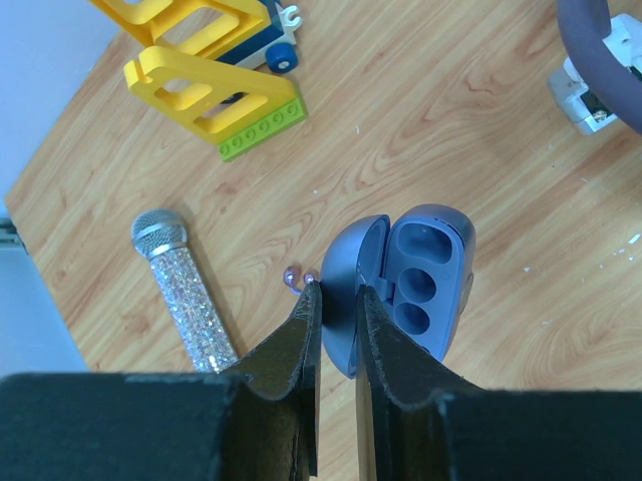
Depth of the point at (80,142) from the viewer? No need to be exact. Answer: Approx. 53 centimetres
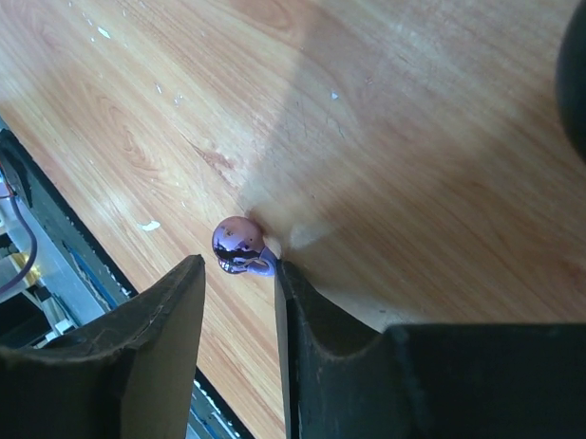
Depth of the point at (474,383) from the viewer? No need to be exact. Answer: Approx. 3 centimetres
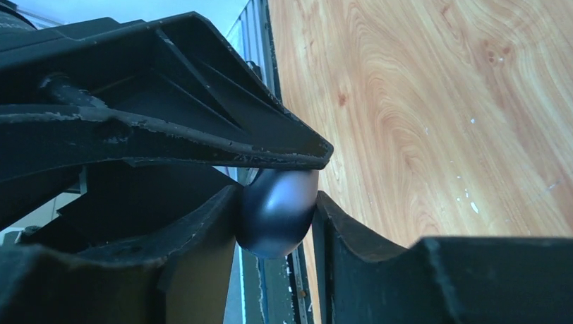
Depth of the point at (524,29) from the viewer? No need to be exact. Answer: Approx. 23 centimetres
